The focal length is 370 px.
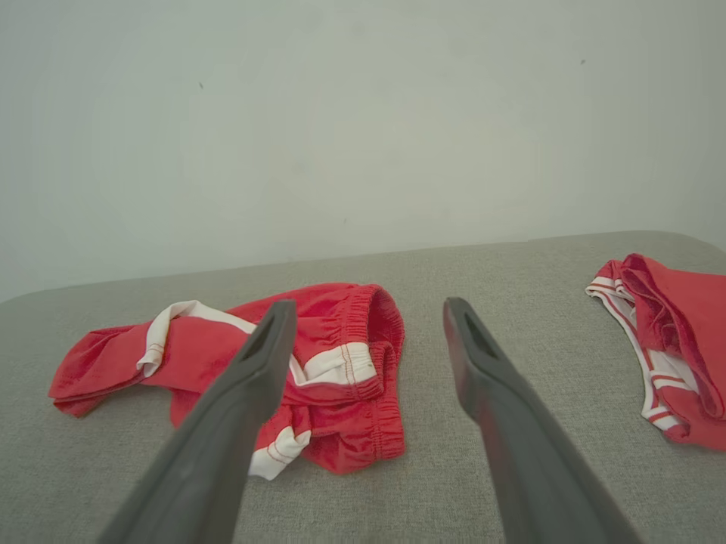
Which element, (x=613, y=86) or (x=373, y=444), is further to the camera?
(x=613, y=86)

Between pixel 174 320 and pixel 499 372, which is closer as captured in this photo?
pixel 499 372

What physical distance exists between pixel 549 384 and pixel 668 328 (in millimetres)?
96

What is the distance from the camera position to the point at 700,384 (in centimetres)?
20.4

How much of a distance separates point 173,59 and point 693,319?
0.729 meters

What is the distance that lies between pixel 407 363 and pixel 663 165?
0.578 meters

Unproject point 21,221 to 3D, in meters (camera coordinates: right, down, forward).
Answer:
(-0.689, -0.101, 0.755)

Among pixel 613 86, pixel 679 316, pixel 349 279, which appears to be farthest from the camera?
pixel 613 86

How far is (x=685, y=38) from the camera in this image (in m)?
0.492

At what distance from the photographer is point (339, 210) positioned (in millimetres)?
665

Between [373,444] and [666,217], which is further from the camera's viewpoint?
[666,217]

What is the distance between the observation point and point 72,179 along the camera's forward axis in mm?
702

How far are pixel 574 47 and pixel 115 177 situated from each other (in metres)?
0.784

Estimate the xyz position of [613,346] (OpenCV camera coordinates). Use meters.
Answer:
(0.197, 0.058, 0.271)

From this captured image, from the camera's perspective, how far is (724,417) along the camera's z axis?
0.614 feet

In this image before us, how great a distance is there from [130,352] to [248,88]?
464mm

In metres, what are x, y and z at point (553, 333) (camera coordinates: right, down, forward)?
(0.160, 0.051, 0.296)

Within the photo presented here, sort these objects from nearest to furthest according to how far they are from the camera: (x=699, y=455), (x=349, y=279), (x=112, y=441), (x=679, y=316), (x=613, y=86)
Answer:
1. (x=699, y=455)
2. (x=679, y=316)
3. (x=112, y=441)
4. (x=349, y=279)
5. (x=613, y=86)

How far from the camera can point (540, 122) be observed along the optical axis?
564 mm

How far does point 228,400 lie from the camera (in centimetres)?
7.3

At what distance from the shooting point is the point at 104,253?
76.3 cm

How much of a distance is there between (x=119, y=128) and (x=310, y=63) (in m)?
0.351

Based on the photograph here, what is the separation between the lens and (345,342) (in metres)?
0.234
